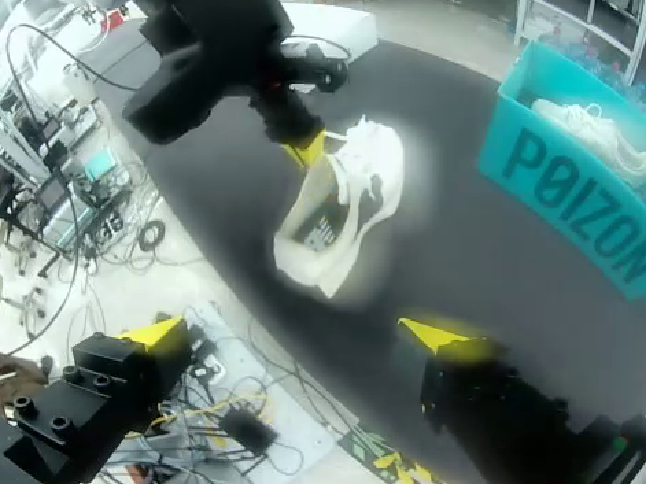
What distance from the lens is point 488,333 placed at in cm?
32.3

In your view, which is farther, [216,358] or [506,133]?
[216,358]

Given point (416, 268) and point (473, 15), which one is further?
point (473, 15)

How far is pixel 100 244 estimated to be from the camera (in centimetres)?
148.0

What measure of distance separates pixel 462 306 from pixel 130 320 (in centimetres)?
151.4

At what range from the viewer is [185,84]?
0.116 metres

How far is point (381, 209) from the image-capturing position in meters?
0.393

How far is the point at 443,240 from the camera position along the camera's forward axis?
390 mm

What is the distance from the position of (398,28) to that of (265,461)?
123.25 inches

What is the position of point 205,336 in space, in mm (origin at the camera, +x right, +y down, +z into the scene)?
(-448, 376, 1017)

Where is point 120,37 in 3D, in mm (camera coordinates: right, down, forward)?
(-1670, -1696, 1514)

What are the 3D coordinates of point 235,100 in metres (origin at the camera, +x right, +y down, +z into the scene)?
(-0.209, -0.341, 0.618)

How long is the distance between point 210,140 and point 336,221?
1.202 ft

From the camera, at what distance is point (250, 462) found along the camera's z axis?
0.782 meters

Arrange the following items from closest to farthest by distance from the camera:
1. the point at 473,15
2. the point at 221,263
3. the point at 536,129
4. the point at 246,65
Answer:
the point at 246,65 < the point at 536,129 < the point at 221,263 < the point at 473,15

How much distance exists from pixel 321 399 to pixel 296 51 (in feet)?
3.457

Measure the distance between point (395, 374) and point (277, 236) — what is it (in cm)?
22.4

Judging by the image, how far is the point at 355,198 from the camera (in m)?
0.334

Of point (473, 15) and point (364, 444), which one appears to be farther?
point (473, 15)

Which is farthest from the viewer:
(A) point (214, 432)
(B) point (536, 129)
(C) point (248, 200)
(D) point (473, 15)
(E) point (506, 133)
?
(D) point (473, 15)

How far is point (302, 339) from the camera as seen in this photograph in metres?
0.364

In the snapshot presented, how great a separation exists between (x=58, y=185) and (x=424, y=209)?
2083 mm

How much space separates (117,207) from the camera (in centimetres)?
159.1
